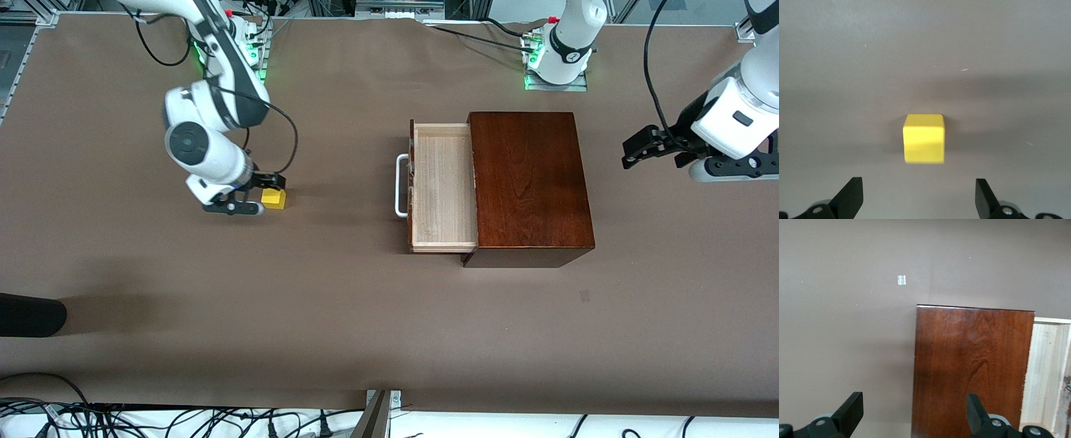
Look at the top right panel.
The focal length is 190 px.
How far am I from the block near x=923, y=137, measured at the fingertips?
About 0.070 meters.
